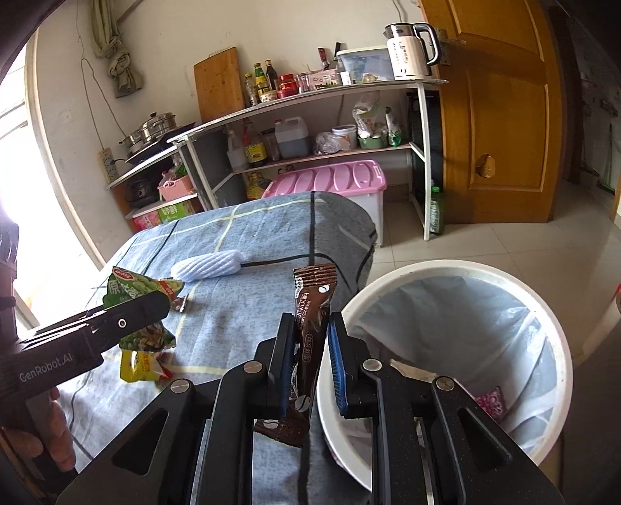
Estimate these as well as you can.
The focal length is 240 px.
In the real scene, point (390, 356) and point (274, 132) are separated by 46.0 in, point to point.
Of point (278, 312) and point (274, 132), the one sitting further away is point (274, 132).
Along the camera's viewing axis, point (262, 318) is 9.3 in out.
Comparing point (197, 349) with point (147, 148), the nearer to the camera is point (197, 349).
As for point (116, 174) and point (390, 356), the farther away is point (116, 174).
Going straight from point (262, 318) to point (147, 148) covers 46.8 in.
